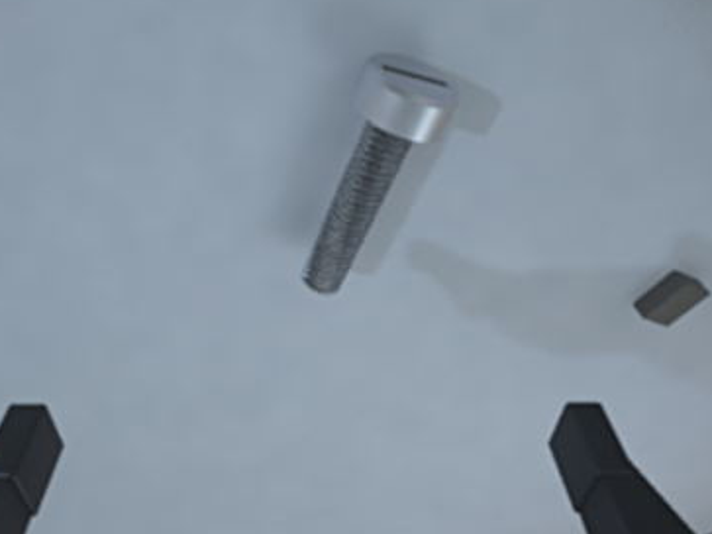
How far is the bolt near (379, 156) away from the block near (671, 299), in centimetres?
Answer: 22.1
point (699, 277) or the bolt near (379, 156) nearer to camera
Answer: bolt near (379, 156)
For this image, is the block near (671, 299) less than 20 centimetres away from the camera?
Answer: No
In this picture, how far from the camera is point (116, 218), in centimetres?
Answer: 23.5
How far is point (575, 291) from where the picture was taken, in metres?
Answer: 0.332
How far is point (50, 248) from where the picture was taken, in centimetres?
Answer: 23.9
